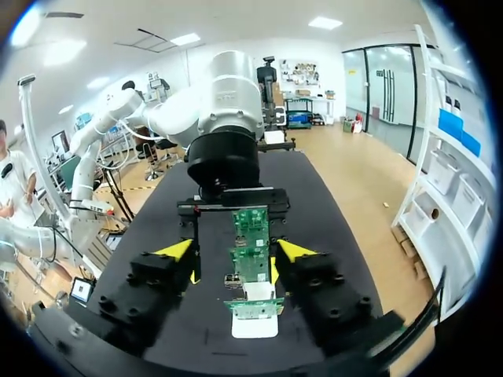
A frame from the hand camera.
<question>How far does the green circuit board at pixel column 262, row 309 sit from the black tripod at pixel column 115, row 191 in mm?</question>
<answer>1748</answer>
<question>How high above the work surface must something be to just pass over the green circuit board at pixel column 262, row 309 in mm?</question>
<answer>145</answer>
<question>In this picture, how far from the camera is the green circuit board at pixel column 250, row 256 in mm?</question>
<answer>216</answer>
